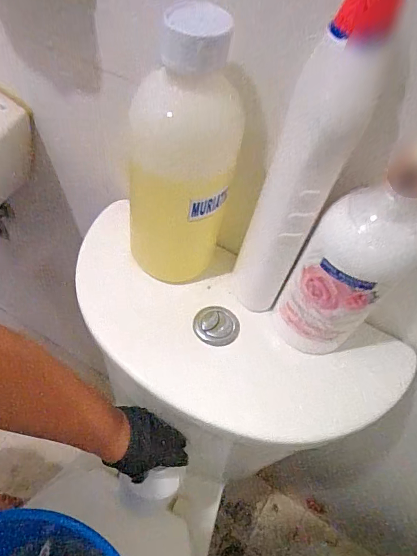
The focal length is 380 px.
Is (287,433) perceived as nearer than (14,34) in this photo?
Yes

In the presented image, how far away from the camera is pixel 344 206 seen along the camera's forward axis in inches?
13.08

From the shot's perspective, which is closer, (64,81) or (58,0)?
(58,0)

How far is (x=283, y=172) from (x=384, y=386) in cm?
22.8

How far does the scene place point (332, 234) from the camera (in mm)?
338

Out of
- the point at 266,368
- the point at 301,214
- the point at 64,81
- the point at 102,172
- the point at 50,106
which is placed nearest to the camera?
the point at 301,214

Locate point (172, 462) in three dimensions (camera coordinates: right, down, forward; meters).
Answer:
(-0.043, 0.230, 0.428)

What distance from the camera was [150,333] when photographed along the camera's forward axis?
15.67 inches

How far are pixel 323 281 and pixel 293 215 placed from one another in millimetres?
60

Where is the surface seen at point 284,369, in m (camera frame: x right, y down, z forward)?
(0.077, 0.099, 0.392)

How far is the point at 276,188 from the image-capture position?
35.2 centimetres

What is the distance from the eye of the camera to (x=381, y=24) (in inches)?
10.75

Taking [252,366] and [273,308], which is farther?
[273,308]

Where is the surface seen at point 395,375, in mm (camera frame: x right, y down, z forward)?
(187, 106, 399)

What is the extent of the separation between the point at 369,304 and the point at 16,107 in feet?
1.611

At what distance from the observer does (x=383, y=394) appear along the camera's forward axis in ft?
1.256

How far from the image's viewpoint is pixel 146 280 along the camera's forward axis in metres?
0.432

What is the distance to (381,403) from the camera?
376 mm

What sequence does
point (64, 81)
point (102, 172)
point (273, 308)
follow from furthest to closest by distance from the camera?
point (102, 172)
point (64, 81)
point (273, 308)

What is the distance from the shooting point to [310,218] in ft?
1.109

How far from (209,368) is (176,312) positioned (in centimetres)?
7.3

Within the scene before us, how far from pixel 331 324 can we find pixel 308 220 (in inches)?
3.82
